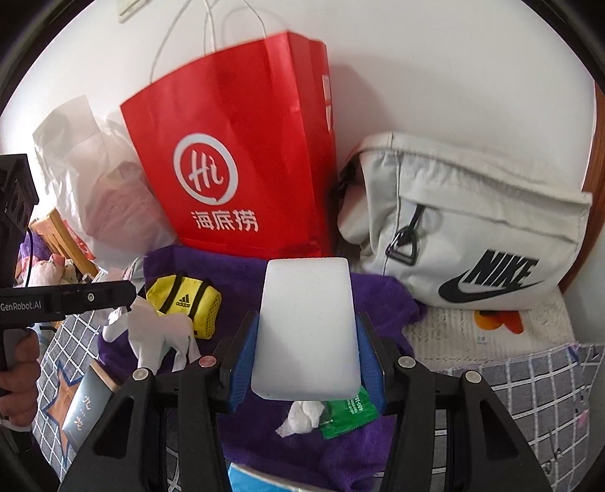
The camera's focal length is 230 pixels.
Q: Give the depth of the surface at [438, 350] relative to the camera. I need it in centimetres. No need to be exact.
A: about 21 centimetres
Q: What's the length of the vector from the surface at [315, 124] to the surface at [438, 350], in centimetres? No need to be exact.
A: about 26 centimetres
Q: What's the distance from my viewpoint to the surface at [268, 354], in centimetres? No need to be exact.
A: about 10 centimetres
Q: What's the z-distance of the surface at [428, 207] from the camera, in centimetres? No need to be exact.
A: about 19 centimetres
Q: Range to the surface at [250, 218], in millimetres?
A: about 248 millimetres
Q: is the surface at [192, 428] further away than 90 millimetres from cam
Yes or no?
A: no
